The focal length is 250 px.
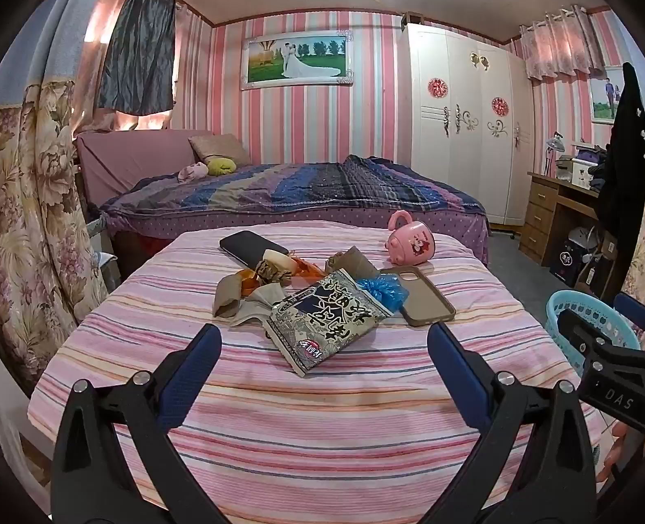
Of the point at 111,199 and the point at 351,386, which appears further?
the point at 111,199

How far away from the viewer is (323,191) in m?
1.068

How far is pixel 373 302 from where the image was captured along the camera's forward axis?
10.94 inches

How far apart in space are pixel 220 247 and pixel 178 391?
1.606 ft

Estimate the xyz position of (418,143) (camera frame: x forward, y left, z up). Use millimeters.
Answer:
(2067, -907, 1111)

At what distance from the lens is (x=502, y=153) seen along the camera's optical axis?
1978 millimetres

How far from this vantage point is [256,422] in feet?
0.597

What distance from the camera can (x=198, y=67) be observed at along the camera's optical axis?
206.0cm

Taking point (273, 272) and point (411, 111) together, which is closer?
point (273, 272)

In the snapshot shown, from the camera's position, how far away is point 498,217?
7.437 feet

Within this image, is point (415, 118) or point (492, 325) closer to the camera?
point (492, 325)

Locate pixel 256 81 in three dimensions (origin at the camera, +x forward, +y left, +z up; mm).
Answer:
(2375, 786, 2150)

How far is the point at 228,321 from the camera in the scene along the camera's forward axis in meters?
0.310

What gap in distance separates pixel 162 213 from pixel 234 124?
2167 millimetres

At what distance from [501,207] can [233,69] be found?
3.550m

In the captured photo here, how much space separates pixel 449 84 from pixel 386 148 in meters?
1.109

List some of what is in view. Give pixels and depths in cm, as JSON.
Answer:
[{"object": "snack wrapper", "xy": [323, 318], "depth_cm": 26.5}, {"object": "bed", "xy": [282, 424], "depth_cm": 18.3}]

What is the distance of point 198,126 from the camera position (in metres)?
2.444
